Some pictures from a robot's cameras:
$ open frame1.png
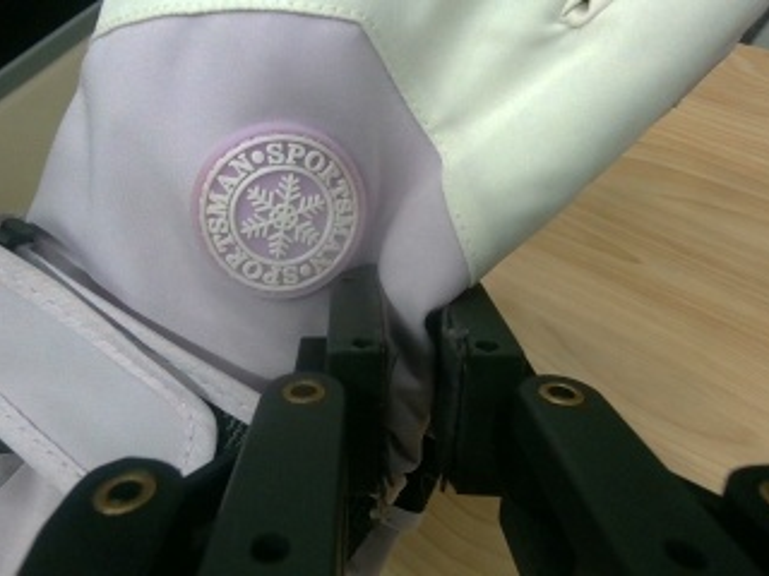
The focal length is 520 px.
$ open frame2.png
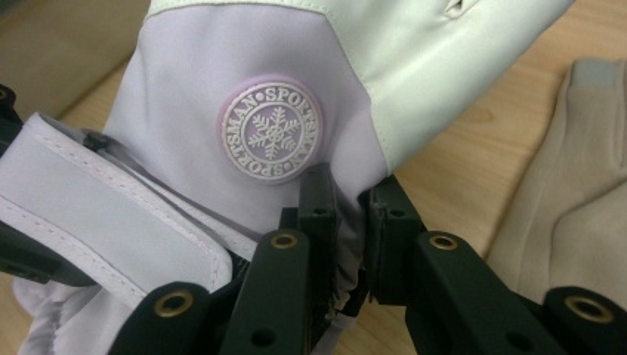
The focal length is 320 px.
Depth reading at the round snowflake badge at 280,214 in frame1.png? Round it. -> Roughly 9 centimetres from the viewpoint.
